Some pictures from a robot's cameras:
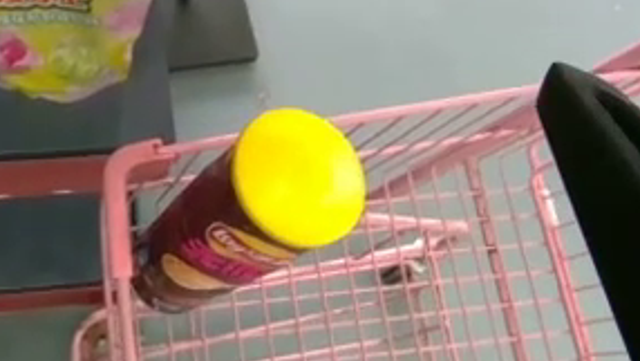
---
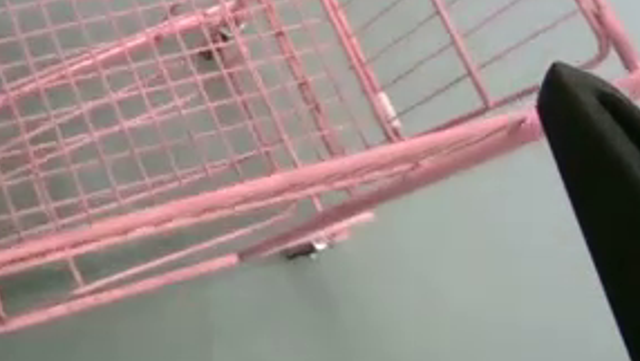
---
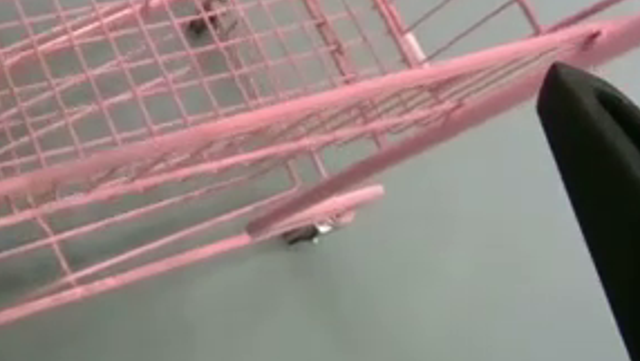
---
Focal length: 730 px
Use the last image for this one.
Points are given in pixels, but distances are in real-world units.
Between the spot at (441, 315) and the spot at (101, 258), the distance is 20.3 inches.
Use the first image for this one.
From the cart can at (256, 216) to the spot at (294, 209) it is 0.7 inches.
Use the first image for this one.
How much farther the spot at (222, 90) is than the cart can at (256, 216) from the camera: 39.5 inches.
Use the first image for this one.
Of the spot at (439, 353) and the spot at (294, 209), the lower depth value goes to the spot at (294, 209).
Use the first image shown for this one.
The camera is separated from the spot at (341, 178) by 14.1 inches.
